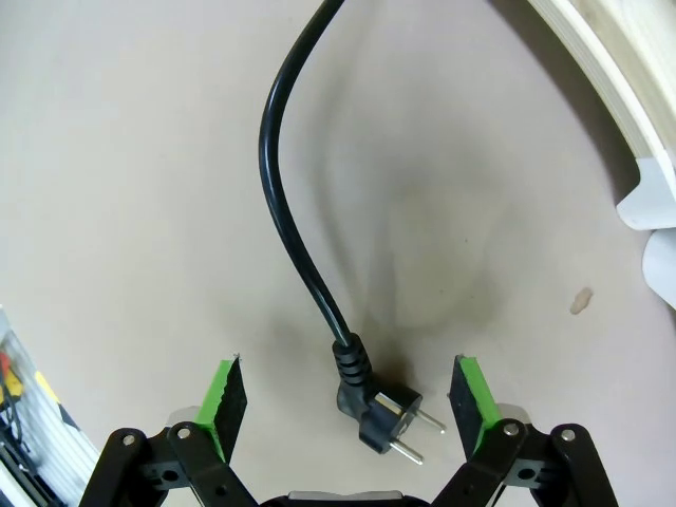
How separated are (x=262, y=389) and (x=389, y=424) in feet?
0.261

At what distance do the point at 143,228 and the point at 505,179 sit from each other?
0.193 meters

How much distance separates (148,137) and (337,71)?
0.109 m

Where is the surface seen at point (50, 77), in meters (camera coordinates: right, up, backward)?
(-0.200, 0.128, -0.189)

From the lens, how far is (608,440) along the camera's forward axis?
18.4 cm

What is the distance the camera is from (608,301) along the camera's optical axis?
0.168m

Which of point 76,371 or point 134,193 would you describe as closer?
point 134,193

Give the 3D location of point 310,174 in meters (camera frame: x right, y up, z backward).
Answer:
(-0.014, 0.041, -0.179)

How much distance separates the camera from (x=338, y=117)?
171 mm

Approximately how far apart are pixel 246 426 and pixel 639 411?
251 millimetres

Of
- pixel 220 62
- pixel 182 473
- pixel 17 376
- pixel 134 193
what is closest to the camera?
pixel 182 473

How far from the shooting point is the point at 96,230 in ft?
0.672

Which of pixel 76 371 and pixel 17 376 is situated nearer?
pixel 76 371

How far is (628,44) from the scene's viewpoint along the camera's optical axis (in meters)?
0.086

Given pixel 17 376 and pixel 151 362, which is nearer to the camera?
pixel 151 362

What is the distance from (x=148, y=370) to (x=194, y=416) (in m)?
0.145

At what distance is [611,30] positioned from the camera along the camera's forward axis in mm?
89

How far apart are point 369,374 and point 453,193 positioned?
9.1cm

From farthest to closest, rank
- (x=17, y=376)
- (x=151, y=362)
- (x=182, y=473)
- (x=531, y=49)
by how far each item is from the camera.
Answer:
(x=17, y=376), (x=151, y=362), (x=531, y=49), (x=182, y=473)

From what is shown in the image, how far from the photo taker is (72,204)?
204 mm

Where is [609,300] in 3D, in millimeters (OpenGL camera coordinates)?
(144, -20, -168)

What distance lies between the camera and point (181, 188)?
19.0 centimetres

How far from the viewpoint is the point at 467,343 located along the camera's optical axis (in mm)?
185
